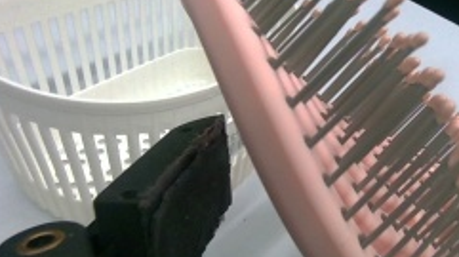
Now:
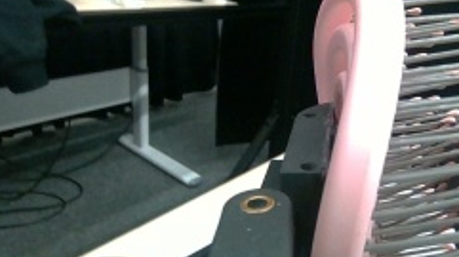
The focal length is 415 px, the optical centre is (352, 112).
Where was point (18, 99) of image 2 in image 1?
out of view
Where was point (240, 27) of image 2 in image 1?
out of view
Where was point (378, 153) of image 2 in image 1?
moved
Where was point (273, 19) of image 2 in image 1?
out of view
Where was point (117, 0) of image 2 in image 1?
out of view
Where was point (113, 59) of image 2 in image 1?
out of view
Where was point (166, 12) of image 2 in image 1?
out of view
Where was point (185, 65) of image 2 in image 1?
out of view
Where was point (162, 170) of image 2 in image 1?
out of view
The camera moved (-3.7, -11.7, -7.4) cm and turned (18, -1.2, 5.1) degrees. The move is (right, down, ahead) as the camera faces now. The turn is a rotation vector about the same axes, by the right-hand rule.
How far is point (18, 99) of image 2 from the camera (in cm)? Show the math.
Match in image 1: out of view, so can't triangulate
Estimated depth ≈ 142.6 cm
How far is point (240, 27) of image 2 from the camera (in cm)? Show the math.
Match in image 1: out of view, so can't triangulate
Estimated depth ≈ 158.4 cm
